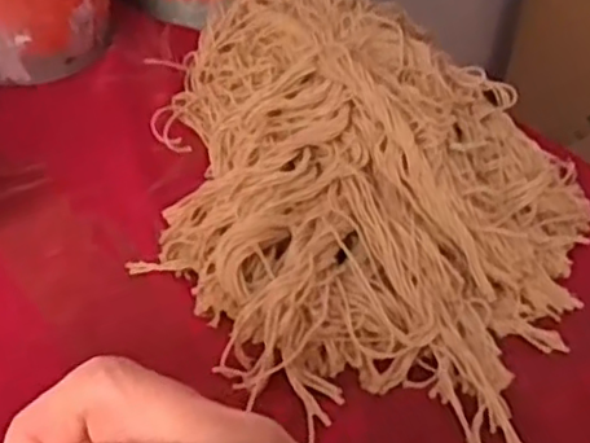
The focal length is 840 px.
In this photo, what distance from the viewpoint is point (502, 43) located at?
6.253ft

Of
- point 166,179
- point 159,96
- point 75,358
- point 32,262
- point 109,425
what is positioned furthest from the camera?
point 159,96

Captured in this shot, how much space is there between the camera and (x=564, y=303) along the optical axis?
1.697 ft

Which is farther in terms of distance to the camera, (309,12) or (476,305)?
(309,12)

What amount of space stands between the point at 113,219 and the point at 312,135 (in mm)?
142

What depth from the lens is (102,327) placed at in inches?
18.94

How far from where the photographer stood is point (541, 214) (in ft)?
1.76

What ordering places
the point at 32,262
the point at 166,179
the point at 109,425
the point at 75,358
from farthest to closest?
the point at 166,179
the point at 32,262
the point at 75,358
the point at 109,425

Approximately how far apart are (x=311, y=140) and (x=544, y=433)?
0.22m

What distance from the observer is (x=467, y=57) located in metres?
2.06

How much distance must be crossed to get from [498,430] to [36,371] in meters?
0.25

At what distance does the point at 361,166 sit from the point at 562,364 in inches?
6.65

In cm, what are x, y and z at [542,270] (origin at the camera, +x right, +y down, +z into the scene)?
(15.2, 3.0, 51.6)

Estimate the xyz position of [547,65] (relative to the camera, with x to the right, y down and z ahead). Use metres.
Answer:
(0.541, -0.334, 1.798)

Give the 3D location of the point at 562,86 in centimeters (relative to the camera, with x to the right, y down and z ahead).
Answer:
(56.7, -28.7, 178.8)

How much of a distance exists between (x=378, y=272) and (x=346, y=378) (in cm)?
6.6

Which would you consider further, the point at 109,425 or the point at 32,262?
the point at 32,262

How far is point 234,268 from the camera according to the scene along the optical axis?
481 mm

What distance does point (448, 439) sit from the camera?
1.451ft

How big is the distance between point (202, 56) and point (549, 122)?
1.40 m

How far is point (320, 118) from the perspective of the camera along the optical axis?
0.54m

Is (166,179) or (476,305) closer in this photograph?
(476,305)

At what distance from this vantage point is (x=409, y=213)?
51.2 cm
